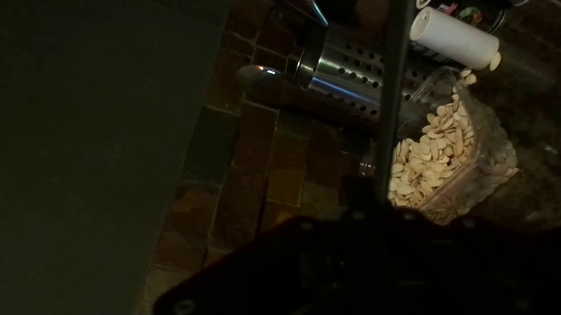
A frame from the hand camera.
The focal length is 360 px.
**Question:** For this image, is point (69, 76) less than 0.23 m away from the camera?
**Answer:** No.

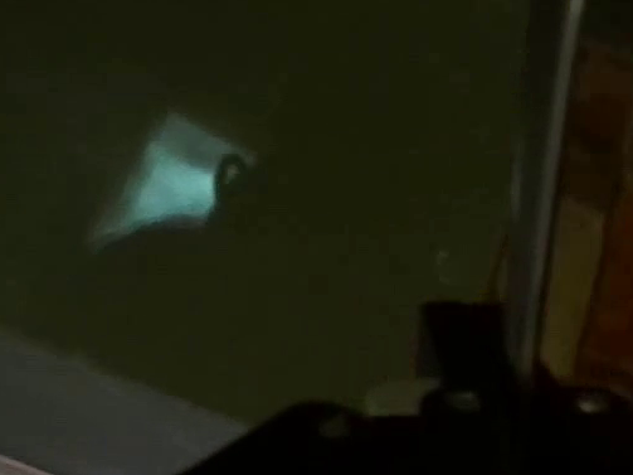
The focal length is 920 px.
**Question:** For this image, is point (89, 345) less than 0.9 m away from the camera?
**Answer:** Yes.

